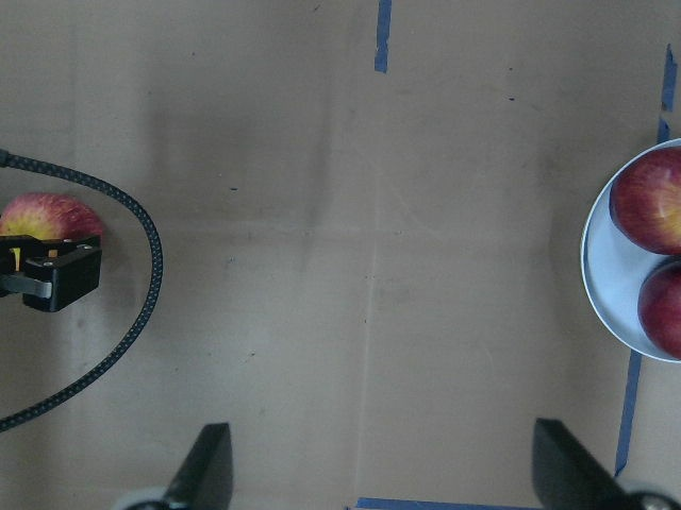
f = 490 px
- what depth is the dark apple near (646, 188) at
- Around 340 mm.
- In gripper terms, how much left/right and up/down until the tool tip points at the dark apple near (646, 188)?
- Move 196 mm right and 86 mm up to align with the dark apple near (646, 188).
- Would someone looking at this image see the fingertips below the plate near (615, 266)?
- Yes.
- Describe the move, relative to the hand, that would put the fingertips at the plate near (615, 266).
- Shift 207 mm right, 25 mm up and 244 mm forward.
